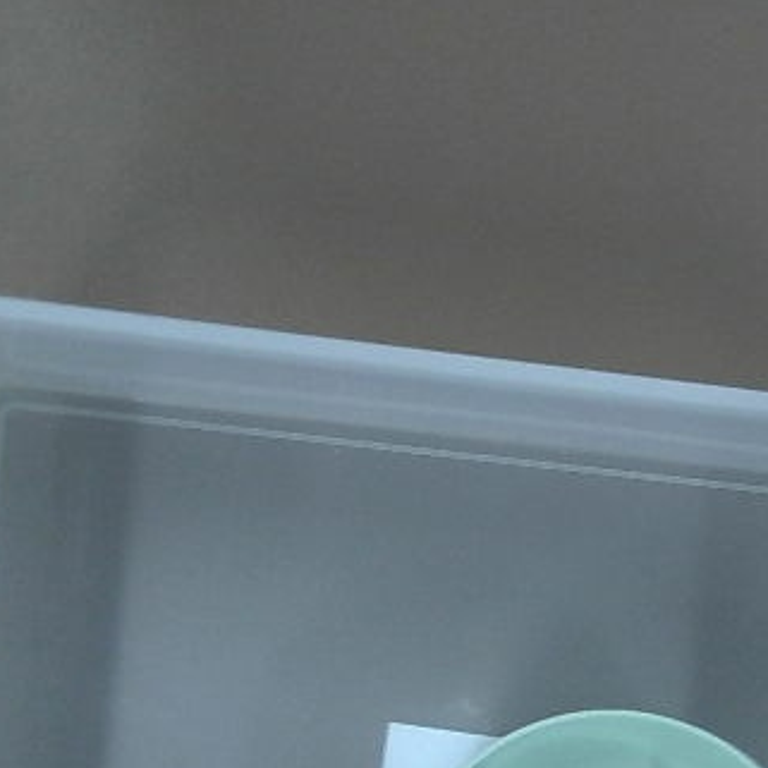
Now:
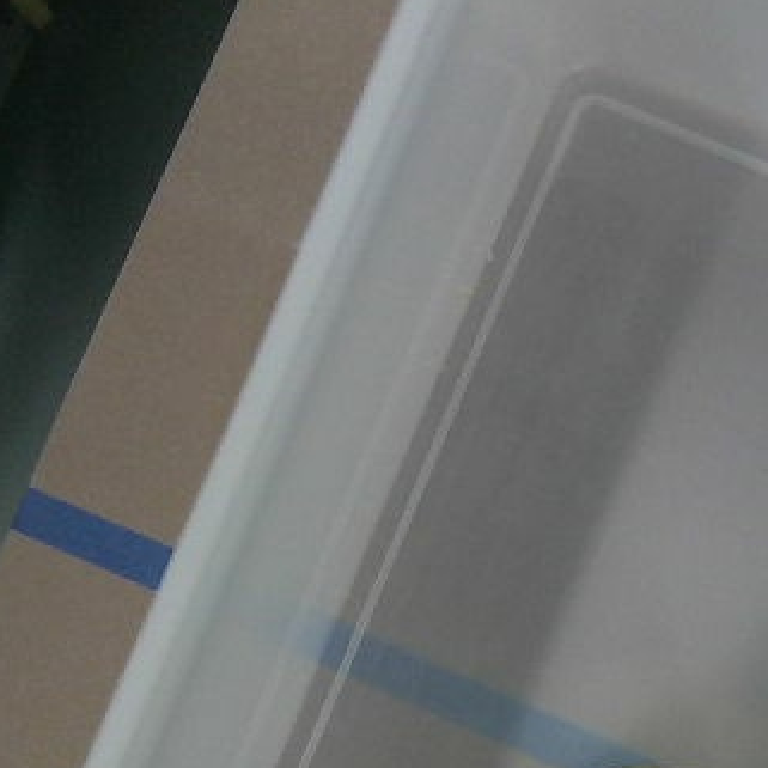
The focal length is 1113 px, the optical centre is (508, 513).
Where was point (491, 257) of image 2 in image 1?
out of view
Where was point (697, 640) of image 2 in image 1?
[204, 759]
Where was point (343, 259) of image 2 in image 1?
out of view
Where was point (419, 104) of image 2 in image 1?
out of view
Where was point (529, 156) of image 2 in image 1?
out of view
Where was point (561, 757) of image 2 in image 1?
out of view
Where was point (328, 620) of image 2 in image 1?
out of view
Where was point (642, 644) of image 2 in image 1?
out of view
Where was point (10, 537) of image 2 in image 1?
out of view
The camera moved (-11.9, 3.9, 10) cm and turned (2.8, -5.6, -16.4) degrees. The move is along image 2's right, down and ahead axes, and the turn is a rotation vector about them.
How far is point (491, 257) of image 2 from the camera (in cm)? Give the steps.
Same point in image 1: out of view, so can't triangulate
Estimated depth ≈ 24.1 cm
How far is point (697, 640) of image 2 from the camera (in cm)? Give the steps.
Same point in image 1: (204, 759)
Lens distortion: small
Corrected for the turn = (204, 759) rotated by (-2.8, 5.6, 16.4) degrees = (251, 730)
Parallax in x = 251 - 697 = -446 px
Pixels from centre = 251 - 508 = -257 px
Depth = (focal length · move right - pixels from centre · move ahead) / parallax = (1113 · (-11.9) - (-257) · 10) / (-446) = (-13244.7 - (-2570)) / (-446) = -10674.7 / (-446) = 23.9 cm
